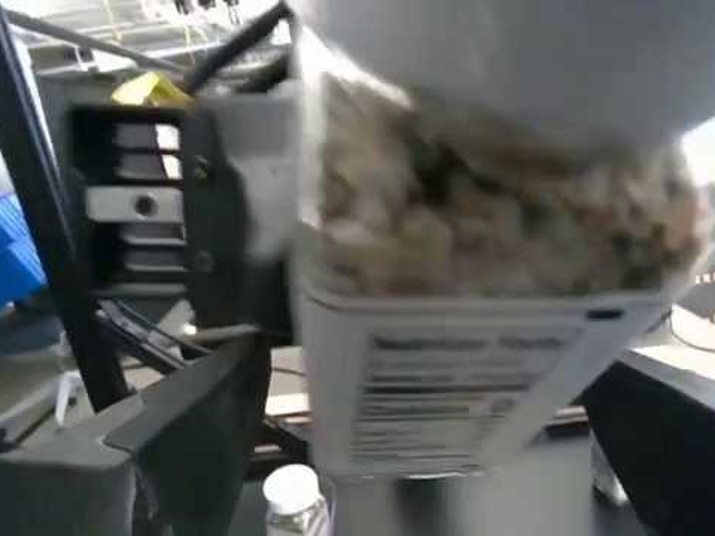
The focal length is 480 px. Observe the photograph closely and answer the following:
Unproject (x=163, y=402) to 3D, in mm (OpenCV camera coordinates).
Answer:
(-29, 20, 73)

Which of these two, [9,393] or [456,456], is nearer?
[456,456]

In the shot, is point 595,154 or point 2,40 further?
point 2,40

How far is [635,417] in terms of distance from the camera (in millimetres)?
82

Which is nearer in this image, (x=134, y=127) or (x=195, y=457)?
(x=195, y=457)

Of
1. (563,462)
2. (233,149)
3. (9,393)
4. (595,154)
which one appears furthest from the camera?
(9,393)

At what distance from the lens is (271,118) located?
11.9 cm

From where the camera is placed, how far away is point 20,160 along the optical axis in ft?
1.490

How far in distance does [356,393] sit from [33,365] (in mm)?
3549

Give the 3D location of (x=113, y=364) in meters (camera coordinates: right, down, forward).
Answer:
(-0.266, 0.105, 0.538)

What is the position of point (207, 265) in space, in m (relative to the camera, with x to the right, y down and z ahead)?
(-0.037, -0.001, 0.122)

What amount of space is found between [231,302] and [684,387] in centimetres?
9.6

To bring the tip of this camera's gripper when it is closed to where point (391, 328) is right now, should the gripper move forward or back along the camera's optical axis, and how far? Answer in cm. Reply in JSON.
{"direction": "back", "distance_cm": 5.6}

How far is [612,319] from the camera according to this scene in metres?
0.052

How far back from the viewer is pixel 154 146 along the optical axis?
135 mm

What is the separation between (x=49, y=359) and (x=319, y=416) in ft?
11.436

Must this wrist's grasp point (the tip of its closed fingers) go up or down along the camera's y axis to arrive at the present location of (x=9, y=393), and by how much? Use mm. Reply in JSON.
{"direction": "down", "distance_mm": 716}

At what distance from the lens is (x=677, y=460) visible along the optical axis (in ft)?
0.238

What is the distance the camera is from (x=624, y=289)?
48mm

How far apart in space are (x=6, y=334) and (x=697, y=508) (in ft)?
10.506

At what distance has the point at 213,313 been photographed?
12.5 centimetres

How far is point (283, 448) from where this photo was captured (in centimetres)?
60.2

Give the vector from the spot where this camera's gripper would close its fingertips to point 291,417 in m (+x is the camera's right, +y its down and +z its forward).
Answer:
(-0.105, 0.183, 0.548)

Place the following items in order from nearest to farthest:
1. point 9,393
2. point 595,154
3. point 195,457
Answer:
point 595,154, point 195,457, point 9,393

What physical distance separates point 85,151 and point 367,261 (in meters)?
0.120

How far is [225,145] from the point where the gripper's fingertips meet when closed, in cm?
6.8

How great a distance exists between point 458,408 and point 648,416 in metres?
0.035
